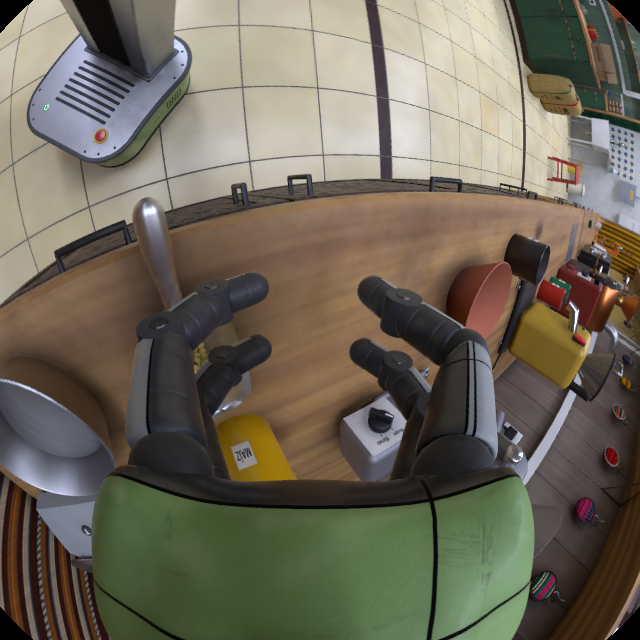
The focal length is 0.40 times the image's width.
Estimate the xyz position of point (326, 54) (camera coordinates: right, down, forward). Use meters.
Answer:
(0.029, -1.182, 0.718)

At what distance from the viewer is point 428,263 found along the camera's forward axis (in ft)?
1.030

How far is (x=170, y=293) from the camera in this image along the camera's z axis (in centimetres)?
15.6

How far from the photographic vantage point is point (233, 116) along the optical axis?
2.414ft

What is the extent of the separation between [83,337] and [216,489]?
0.724 ft

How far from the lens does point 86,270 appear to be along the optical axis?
0.138 metres

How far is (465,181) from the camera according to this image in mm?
1463

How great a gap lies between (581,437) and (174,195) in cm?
176.1

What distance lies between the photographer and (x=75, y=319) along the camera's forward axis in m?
0.145

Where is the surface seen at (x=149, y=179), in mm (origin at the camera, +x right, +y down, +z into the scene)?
(-625, -515, 708)

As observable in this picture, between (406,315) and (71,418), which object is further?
(71,418)

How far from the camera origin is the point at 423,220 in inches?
10.85

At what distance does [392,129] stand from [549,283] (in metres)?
1.039

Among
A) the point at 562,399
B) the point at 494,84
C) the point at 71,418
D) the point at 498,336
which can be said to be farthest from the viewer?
the point at 494,84

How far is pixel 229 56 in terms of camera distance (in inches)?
22.86

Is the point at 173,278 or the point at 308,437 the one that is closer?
the point at 173,278

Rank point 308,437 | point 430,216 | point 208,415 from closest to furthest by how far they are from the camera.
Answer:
point 208,415, point 430,216, point 308,437

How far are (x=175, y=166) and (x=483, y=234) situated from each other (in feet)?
3.234

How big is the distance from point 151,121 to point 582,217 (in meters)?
2.096

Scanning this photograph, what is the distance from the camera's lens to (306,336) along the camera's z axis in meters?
0.271

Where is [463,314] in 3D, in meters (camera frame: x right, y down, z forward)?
(0.201, -0.008, 0.324)

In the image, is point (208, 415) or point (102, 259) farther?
point (102, 259)

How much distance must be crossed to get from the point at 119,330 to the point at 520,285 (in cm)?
79.4
